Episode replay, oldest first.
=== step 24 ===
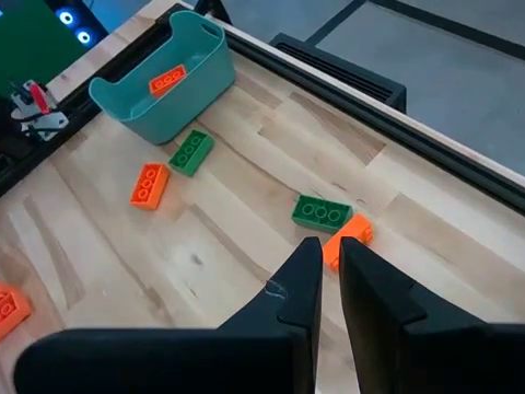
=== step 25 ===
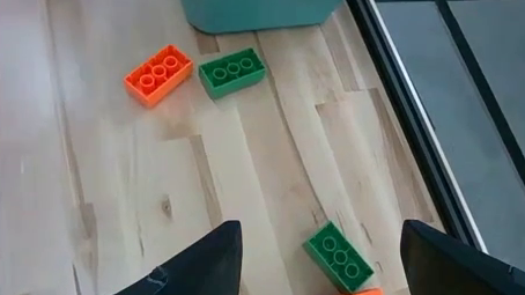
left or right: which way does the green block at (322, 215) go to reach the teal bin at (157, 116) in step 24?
left

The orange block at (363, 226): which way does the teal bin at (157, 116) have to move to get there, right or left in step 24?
right

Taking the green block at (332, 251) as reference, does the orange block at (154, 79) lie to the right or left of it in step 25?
left

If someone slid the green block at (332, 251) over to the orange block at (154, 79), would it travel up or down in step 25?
up

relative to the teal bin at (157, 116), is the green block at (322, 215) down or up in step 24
down

